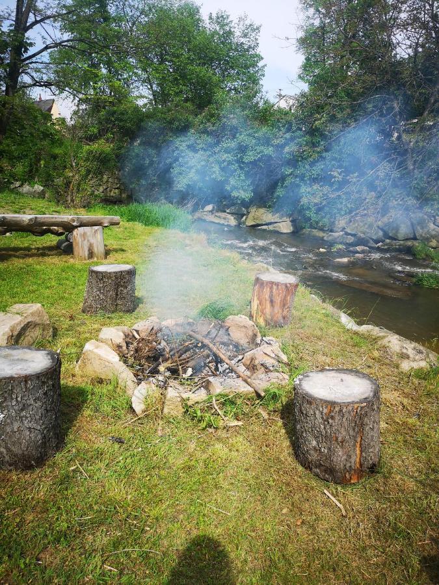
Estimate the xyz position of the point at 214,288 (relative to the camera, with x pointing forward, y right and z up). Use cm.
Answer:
(590, -9, 7)

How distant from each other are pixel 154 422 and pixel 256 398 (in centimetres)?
91

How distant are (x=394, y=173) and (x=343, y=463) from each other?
12.5 m

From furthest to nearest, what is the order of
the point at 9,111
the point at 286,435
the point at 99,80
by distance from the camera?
1. the point at 99,80
2. the point at 9,111
3. the point at 286,435

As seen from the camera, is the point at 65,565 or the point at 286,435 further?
the point at 286,435

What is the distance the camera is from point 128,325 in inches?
167

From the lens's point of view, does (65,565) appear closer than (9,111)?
Yes

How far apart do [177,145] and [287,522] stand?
67.9 ft

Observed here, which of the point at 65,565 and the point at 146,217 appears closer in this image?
the point at 65,565

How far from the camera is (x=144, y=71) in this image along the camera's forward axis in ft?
69.9

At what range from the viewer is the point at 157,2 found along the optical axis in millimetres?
24219

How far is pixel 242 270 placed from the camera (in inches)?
286

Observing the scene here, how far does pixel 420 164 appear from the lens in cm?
1180

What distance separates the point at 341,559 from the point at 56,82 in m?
14.5

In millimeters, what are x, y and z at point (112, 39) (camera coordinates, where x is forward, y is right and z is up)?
(13352, -4301, 10127)

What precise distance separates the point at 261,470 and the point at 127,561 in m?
0.99

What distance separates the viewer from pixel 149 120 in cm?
2033

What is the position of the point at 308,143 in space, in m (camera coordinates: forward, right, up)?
(15.41, 4.12, 6.88)

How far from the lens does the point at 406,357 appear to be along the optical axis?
389 centimetres

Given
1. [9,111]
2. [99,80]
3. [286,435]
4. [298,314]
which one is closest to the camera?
[286,435]

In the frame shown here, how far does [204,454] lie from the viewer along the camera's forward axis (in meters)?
2.44

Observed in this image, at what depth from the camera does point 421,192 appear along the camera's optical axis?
12.1 m

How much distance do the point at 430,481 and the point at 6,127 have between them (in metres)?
12.6
